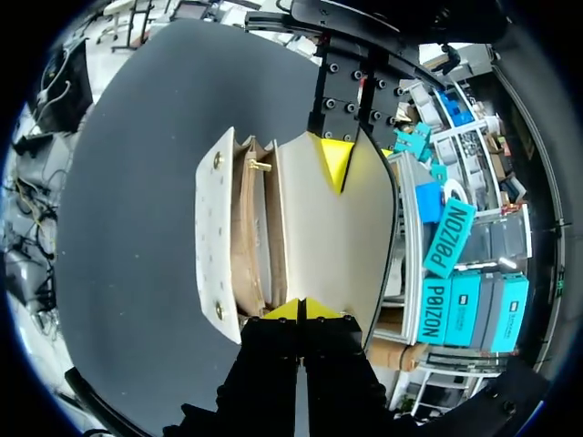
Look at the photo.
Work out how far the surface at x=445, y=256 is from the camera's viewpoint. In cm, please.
about 67.6 centimetres
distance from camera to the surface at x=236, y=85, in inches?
about 11.8 inches
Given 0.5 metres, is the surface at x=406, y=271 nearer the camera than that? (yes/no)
no
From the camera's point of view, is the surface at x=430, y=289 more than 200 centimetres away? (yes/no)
no
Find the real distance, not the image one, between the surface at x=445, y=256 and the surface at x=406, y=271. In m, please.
about 0.212 metres
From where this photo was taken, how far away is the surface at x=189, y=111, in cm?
about 24.3 centimetres
